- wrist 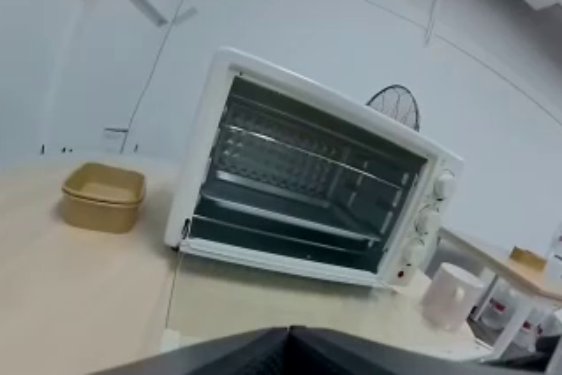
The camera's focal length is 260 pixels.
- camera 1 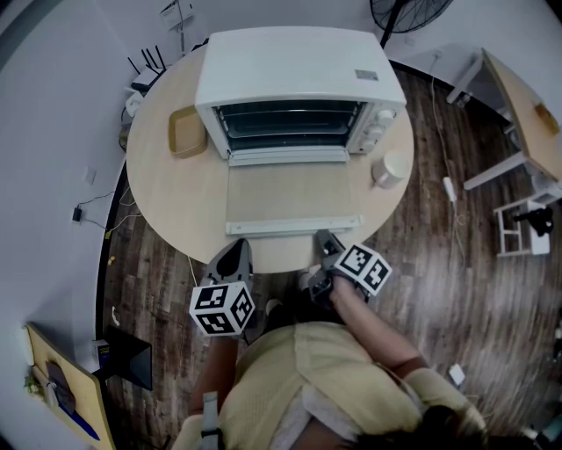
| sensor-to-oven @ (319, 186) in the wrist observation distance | 613 mm |
